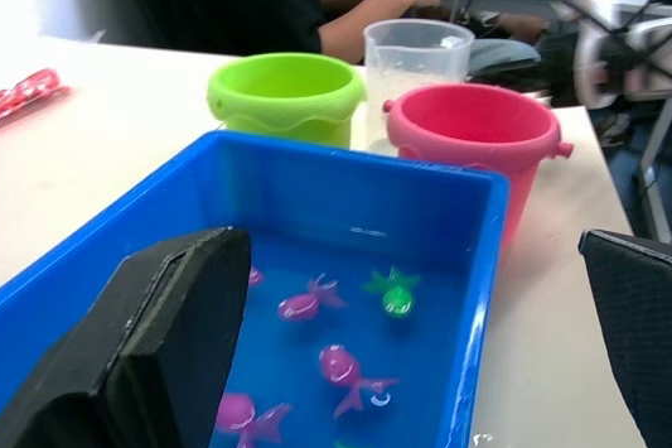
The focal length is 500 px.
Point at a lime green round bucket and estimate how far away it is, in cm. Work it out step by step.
Location: (293, 101)
Opposite edges: (209, 81), (356, 106)
Span in pixels = sqrt((356 - 209)^2 + (106 - 81)^2) = 149 px
Actual span: about 10.6 cm
Depth = focal length * actual span / span in pixels = 500 * 10.6 / 149 = 35.6 cm
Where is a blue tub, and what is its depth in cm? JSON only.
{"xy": [301, 217], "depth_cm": 32.7}
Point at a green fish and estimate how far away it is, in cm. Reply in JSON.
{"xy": [396, 287], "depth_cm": 29.2}
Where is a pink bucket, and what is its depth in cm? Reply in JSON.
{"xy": [492, 129], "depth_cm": 36.1}
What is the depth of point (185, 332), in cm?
6.4
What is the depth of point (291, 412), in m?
0.225
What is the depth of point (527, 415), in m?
0.240
